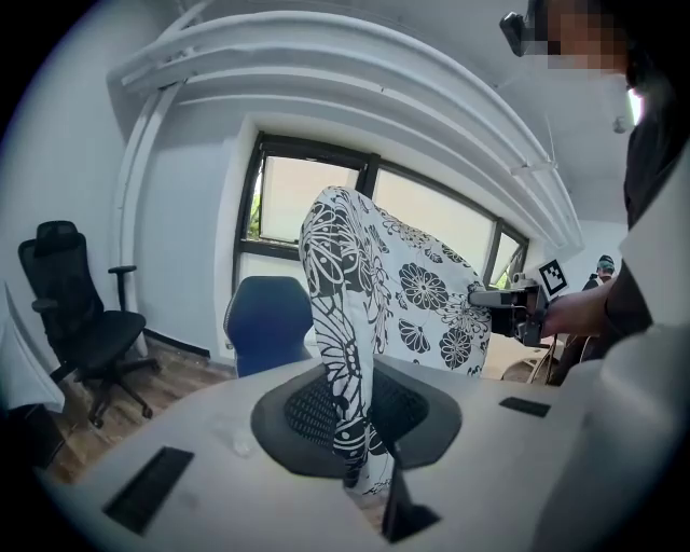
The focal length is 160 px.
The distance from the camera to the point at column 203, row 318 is 80.7 cm.
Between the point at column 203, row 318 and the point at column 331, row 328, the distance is 115.8 cm.
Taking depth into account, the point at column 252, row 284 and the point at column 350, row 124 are 97.9 cm apart.
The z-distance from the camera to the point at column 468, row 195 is 115.0 cm.
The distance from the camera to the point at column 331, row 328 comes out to 9.2 cm.
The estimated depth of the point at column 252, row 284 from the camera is 63.6 cm.
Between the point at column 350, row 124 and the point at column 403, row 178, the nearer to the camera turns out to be the point at column 350, row 124.
